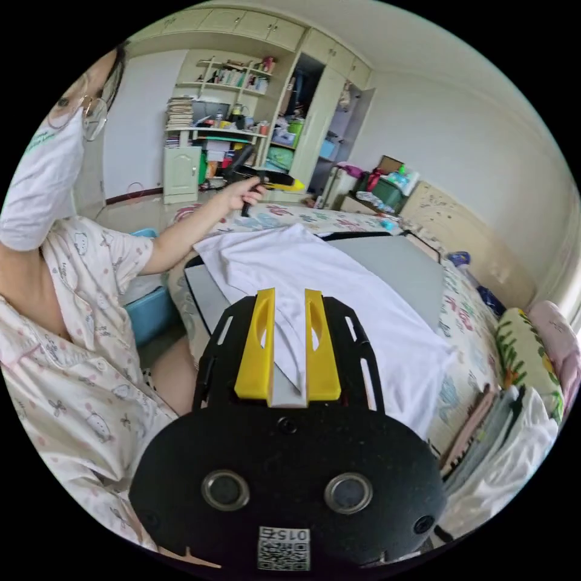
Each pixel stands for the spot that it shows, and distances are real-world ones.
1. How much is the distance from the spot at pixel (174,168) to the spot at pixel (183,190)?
1.2 feet
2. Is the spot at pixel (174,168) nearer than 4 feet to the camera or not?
no
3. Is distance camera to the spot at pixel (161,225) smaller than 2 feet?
no
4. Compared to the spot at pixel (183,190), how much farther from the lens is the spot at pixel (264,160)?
1.0 feet
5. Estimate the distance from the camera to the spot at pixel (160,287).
2.0 feet
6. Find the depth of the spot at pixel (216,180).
8.4 feet
